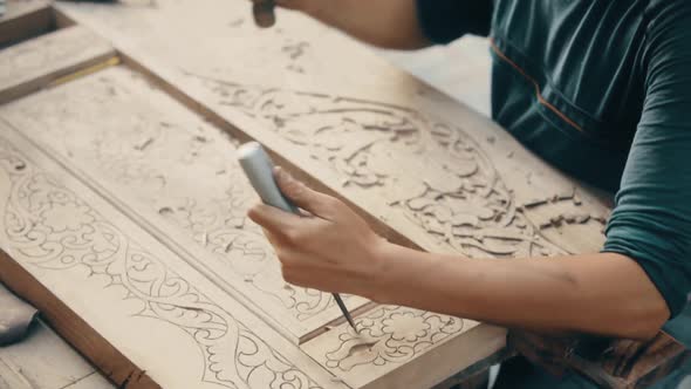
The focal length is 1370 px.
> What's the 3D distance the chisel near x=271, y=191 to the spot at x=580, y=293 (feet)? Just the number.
0.9
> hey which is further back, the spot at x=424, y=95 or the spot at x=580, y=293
spot at x=424, y=95
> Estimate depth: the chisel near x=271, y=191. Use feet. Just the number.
3.8
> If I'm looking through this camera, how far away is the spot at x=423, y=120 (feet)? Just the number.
5.0
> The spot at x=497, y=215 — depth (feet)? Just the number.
4.5
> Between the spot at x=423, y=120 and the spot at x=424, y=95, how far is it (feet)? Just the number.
0.2
